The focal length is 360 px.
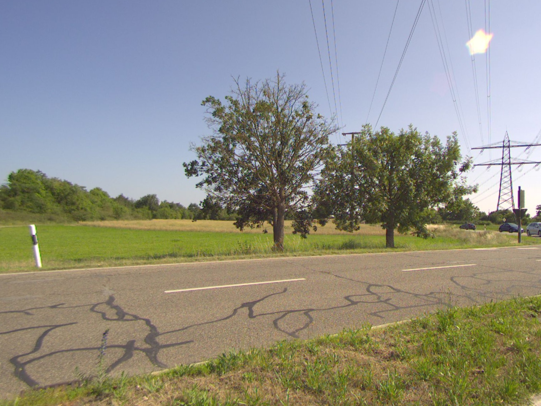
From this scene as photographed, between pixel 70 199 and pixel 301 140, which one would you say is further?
pixel 70 199

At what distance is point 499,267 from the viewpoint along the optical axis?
31.0 ft

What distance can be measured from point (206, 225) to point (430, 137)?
42.6 meters

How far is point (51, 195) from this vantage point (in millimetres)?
74047

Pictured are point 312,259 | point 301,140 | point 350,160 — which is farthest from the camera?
point 350,160

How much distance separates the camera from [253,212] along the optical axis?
16841 mm

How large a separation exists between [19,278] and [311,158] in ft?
37.2

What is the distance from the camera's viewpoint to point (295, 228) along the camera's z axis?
1657 centimetres

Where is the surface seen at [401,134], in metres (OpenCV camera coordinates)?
(5.92, -2.95, 16.12)

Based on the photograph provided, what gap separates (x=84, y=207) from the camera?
77.6 m

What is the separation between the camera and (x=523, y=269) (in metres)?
9.03

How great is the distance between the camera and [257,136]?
13820 mm

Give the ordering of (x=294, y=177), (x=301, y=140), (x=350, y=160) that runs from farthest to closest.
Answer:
(x=350, y=160), (x=294, y=177), (x=301, y=140)

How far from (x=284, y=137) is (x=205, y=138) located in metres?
3.58

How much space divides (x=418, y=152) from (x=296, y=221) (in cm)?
631

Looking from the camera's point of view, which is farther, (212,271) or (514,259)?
(514,259)

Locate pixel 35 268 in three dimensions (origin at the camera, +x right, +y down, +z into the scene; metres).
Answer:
(-5.37, 1.44, 8.68)

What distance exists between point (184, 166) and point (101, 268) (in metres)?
7.71

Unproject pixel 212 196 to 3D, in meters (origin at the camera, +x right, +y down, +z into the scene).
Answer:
(-2.27, -0.24, 14.69)

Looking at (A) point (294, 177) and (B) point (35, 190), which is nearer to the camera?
(A) point (294, 177)

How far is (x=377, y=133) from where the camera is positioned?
55.6 feet

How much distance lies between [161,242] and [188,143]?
13.4m

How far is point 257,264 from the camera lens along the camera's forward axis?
32.1 ft
